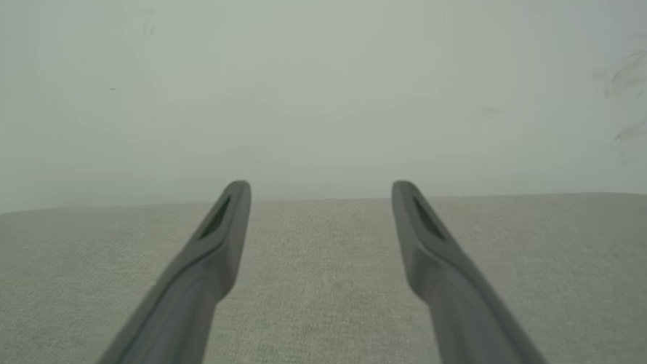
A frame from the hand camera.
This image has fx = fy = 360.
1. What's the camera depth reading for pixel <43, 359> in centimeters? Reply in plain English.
Pixel <43, 359> lies at roughly 27.5 centimeters from the camera.
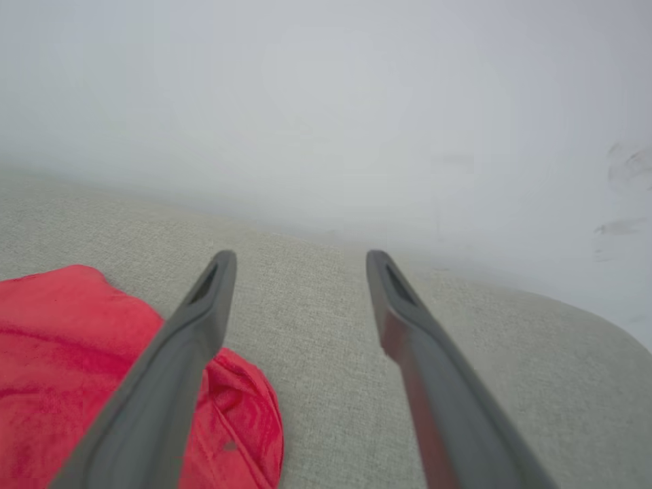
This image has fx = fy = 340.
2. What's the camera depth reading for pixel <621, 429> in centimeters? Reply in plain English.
Pixel <621, 429> lies at roughly 25.4 centimeters from the camera.
